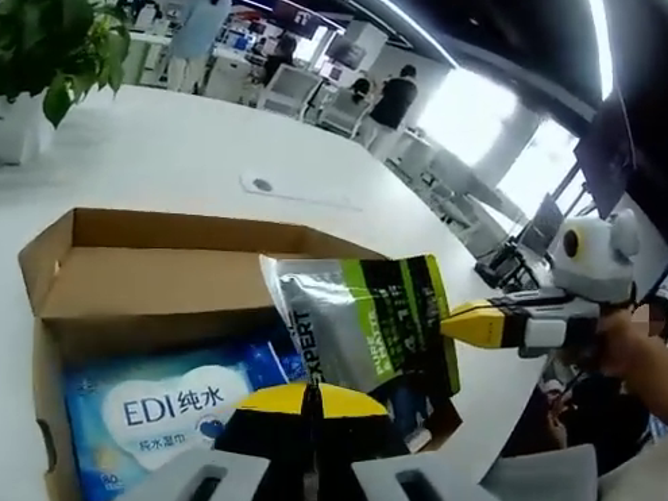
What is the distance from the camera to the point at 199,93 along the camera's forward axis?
2359 mm

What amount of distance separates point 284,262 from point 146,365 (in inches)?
5.34

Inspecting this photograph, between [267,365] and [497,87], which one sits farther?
[497,87]

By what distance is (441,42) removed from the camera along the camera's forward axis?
12.318ft

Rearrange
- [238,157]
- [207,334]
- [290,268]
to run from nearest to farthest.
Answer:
1. [290,268]
2. [207,334]
3. [238,157]

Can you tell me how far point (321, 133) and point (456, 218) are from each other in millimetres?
2109

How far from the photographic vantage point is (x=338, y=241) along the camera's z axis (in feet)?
1.139

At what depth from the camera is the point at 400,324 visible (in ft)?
0.570

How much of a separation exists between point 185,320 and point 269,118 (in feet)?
2.981

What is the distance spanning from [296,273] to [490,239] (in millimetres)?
2371

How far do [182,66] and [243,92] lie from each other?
0.733m

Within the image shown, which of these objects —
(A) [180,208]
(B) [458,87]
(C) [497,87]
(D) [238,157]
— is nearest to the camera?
(A) [180,208]

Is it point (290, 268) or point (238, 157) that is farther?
point (238, 157)

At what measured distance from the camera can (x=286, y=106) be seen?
2386 millimetres

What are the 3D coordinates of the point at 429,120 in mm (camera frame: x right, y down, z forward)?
(1762, -2328, 4559)

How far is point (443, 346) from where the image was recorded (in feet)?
0.642

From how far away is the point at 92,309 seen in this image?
0.405ft

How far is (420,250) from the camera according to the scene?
65.8cm

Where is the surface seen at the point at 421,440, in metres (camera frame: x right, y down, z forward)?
(0.079, 0.164, 0.198)

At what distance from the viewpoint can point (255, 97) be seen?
7.467ft

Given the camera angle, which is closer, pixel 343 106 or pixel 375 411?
pixel 375 411

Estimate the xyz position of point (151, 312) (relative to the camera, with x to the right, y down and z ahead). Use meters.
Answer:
(-0.112, 0.038, 0.146)

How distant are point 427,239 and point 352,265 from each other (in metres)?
0.627
